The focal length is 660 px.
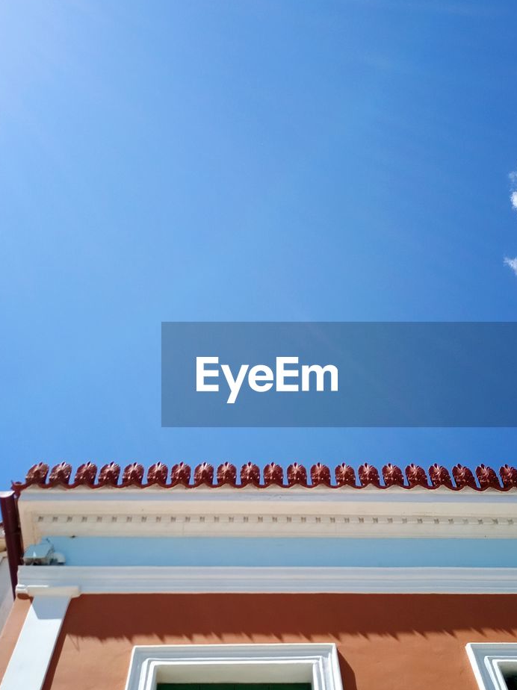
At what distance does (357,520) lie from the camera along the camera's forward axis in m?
6.85

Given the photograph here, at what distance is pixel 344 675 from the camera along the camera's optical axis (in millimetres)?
5252

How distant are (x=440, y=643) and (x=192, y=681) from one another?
7.01ft

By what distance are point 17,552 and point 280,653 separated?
9.74 feet

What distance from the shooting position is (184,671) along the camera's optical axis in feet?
17.5

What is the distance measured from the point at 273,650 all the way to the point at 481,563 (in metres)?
2.41

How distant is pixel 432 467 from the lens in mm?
7166

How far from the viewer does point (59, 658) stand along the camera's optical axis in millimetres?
5413

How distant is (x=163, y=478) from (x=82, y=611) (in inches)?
63.8

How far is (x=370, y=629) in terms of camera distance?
5679 mm

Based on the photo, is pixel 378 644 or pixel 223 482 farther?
pixel 223 482

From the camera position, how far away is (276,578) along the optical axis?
20.2 feet

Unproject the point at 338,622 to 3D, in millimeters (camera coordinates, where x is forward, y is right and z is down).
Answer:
(5751, 714, 2481)

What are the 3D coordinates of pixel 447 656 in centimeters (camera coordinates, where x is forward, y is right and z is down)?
(544, 159, 265)

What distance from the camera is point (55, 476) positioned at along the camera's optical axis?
6941 millimetres

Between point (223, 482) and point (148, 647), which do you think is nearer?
point (148, 647)

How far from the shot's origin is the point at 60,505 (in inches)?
268

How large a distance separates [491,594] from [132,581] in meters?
3.36

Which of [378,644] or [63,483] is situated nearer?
[378,644]

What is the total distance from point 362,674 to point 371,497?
1.97 metres

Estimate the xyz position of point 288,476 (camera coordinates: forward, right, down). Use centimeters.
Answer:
(713, 32, 145)
